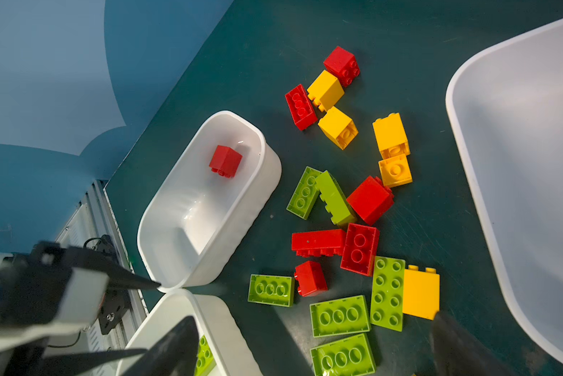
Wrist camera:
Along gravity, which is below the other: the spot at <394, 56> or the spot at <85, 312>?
the spot at <394, 56>
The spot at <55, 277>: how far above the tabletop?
21.9 centimeters
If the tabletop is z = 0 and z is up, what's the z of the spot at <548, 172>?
0.0 centimeters
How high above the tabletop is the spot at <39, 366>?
18.9 centimeters
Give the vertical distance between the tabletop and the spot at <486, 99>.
2.0 centimeters
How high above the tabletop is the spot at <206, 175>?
1.9 centimeters
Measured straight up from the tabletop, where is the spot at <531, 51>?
4.8 centimeters
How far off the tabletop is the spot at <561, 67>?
2.0 centimeters
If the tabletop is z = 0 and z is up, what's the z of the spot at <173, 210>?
3.0 centimeters
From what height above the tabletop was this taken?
28.5 centimeters
